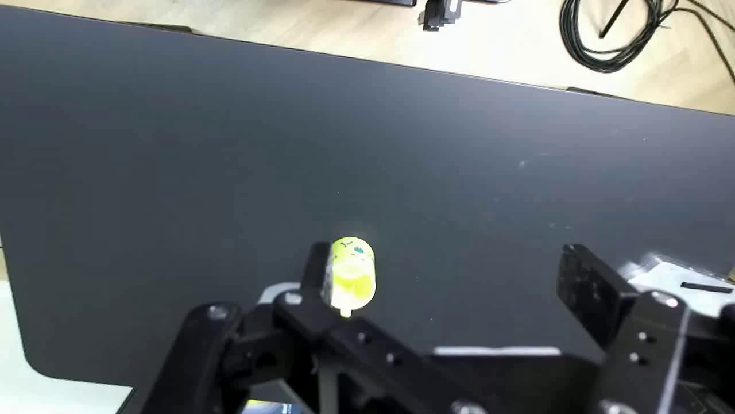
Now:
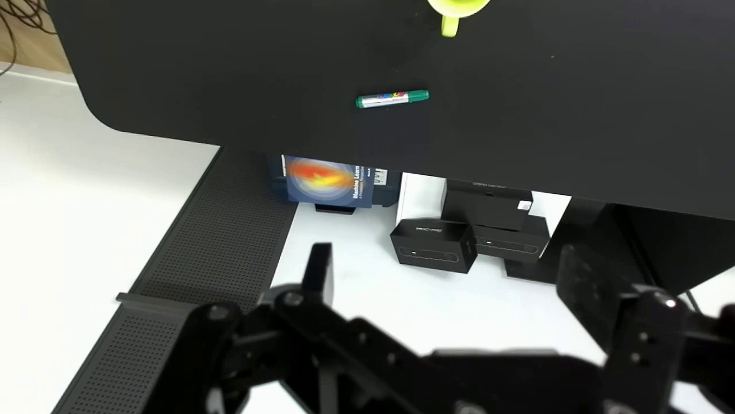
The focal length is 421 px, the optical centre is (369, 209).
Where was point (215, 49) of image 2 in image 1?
[156, 313]
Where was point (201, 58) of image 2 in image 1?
[142, 320]
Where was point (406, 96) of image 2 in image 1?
hidden
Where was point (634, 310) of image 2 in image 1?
on the gripper
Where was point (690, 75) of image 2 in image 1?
[535, 331]
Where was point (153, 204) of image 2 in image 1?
out of view
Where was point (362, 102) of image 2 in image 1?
hidden
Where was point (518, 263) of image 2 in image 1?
out of view
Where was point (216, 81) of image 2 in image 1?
[153, 337]
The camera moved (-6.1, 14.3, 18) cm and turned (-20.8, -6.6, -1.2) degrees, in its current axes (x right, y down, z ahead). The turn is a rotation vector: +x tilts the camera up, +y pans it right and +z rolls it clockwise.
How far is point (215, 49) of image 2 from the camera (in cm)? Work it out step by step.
In image 1: (156, 313)
Lens distortion: small
Without the rotation = (156, 313) rotated by (20.8, 6.6, 1.2) degrees = (217, 153)
Disparity in y = 153 - 49 = 104 px
Pixels from centre = 153 - 209 = -56 px
Depth = (focal length · move down - pixels from centre · move ahead) / disparity = (421 · 14.3 - (-56) · 18) / 104 = (6020.3 - (-1008)) / 104 = 7028.3 / 104 = 67.6 cm
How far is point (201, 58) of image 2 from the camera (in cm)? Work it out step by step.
In image 1: (142, 320)
Lens distortion: small
Without the rotation = (142, 320) rotated by (20.8, 6.6, 1.2) degrees = (206, 159)
Disparity in y = 159 - 58 = 101 px
Pixels from centre = 159 - 209 = -50 px
Depth = (focal length · move down - pixels from centre · move ahead) / disparity = (421 · 14.3 - (-50) · 18) / 101 = (6020.3 - (-900)) / 101 = 6920.3 / 101 = 68.5 cm
